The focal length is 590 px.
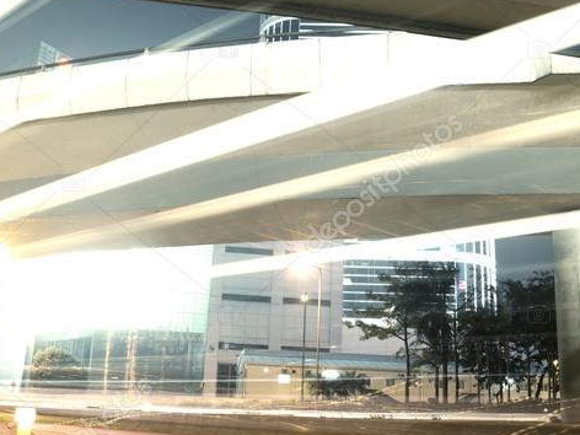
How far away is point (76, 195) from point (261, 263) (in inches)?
1917

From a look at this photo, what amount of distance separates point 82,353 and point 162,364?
327 inches

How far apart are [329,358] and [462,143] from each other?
52.8 metres

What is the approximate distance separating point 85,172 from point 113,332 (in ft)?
147

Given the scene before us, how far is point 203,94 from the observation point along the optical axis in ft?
52.1

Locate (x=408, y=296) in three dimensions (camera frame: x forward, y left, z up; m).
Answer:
(51.59, -10.65, -7.15)

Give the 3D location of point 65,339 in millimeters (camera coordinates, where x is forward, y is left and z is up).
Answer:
(63275, 23811, -13189)

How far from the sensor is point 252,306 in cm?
7434

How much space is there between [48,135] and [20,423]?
27.1 feet

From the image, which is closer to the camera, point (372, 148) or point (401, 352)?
point (372, 148)

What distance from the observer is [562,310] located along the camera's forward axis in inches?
951

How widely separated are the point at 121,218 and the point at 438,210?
13.9 meters

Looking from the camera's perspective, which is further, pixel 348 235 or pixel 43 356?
pixel 43 356

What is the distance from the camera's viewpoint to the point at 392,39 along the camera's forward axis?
14263 mm

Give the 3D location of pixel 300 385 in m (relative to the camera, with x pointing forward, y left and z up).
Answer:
(53.40, -1.04, -15.56)

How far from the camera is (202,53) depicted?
15.8 metres

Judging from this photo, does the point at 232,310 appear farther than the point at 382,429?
Yes

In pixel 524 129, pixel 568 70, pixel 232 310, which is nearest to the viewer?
pixel 568 70

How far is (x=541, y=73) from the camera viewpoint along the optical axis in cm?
1325

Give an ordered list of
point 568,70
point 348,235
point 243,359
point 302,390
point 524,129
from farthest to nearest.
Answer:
1. point 243,359
2. point 302,390
3. point 348,235
4. point 524,129
5. point 568,70

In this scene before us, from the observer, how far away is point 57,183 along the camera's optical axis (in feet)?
71.9

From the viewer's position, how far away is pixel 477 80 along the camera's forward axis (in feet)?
44.8

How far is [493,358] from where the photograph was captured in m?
51.1
